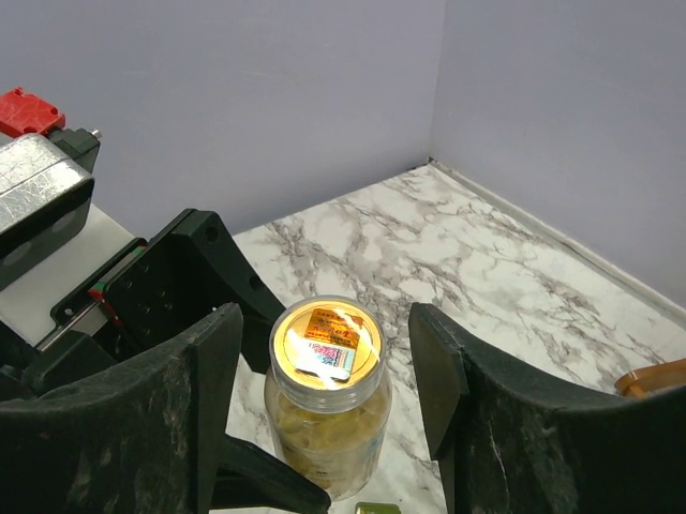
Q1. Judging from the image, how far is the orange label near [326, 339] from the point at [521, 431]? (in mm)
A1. I get 89 millimetres.

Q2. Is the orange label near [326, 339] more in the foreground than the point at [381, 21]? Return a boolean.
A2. true

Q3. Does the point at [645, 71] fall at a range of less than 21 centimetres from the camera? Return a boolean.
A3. false

